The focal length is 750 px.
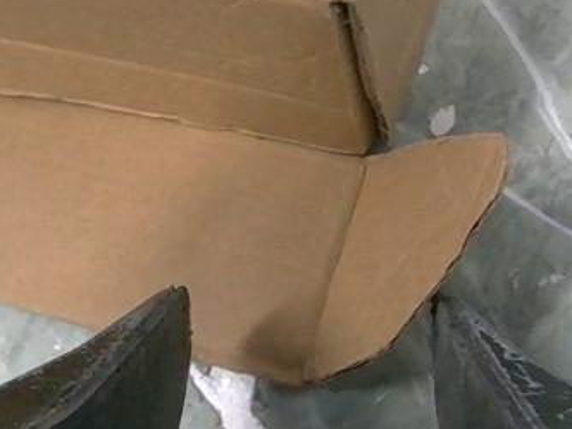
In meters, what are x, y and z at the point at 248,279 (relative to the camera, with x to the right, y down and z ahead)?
(-0.008, 0.015, 0.177)

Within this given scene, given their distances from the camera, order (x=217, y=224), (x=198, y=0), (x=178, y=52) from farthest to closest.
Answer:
(x=217, y=224), (x=178, y=52), (x=198, y=0)

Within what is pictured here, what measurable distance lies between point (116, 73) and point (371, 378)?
0.303 feet

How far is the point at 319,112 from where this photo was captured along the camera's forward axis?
16.6cm

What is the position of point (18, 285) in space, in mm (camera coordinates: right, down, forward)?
(-66, 18, 190)

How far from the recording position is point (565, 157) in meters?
0.171

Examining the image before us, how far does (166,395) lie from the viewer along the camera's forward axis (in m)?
0.128

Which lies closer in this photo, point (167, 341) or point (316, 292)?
point (167, 341)

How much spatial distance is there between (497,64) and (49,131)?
0.118m

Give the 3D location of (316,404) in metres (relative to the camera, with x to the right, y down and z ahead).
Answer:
(0.007, 0.042, 0.164)

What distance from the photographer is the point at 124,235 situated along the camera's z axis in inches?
7.41

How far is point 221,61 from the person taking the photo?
15.8 cm

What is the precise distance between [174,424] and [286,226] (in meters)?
0.059

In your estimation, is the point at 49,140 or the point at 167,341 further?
the point at 49,140

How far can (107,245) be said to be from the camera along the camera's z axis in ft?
0.617

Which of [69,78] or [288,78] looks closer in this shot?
[288,78]

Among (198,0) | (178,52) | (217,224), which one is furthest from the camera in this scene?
(217,224)

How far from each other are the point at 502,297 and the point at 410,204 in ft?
0.105

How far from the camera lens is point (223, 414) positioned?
0.168 meters

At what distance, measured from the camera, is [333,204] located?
179mm

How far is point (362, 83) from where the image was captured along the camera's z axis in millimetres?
151

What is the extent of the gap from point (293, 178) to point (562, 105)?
0.068 meters

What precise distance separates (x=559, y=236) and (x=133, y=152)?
108 mm
